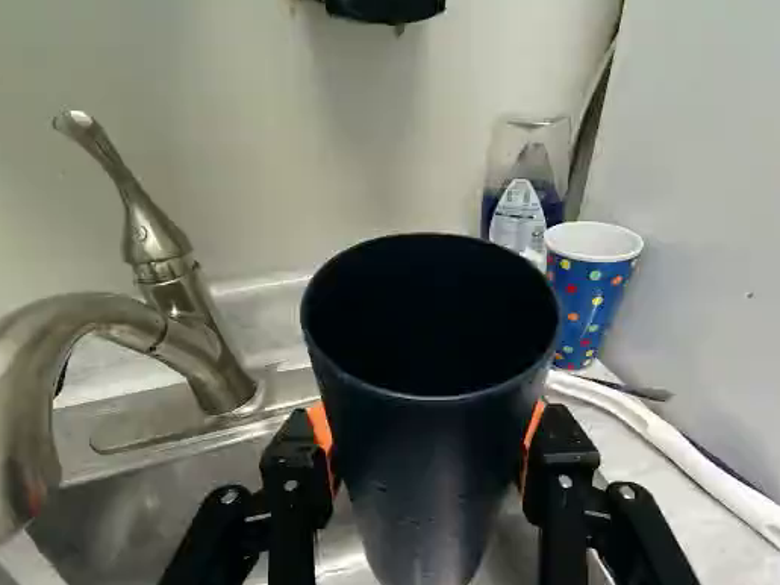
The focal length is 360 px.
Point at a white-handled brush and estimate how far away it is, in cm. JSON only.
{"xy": [685, 455], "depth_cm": 29.5}
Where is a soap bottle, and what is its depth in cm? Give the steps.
Pixel: (518, 212)
Endpoints: (485, 183), (565, 193)
Apparent span = sqrt((565 - 485)^2 + (193 - 183)^2) = 81 px
Actual span: about 8.5 cm
Distance = focal length * actual span / apparent span = 360 * 8.5 / 81 = 37.8 cm
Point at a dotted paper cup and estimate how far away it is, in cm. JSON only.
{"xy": [589, 291], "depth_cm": 33.4}
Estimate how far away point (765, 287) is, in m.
0.247
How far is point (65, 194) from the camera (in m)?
0.326
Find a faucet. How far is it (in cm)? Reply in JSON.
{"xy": [123, 326], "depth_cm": 21.0}
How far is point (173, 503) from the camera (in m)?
0.361
